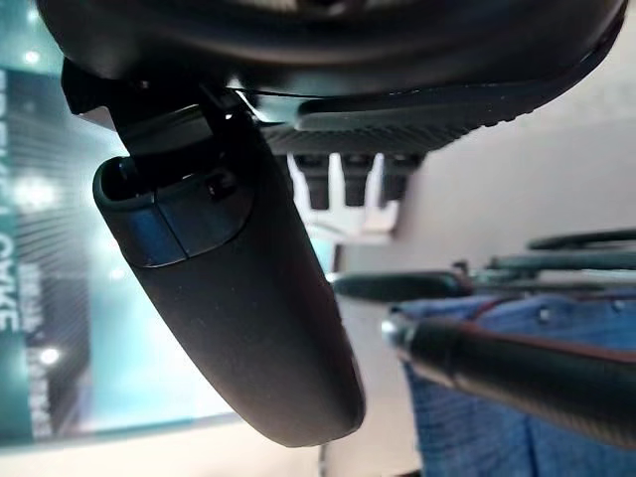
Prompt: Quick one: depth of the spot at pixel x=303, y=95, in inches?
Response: Estimated at 2.5 in.

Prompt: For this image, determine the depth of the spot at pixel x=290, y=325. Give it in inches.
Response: Close to 2.8 in.

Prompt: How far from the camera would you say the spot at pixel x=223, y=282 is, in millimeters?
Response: That's 65 mm.

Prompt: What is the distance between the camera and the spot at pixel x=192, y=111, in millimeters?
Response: Approximately 57 mm.

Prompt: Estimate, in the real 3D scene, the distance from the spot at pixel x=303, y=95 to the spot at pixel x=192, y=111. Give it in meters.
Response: That's roughly 0.023 m.

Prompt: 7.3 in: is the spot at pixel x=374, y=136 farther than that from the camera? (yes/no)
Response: No.

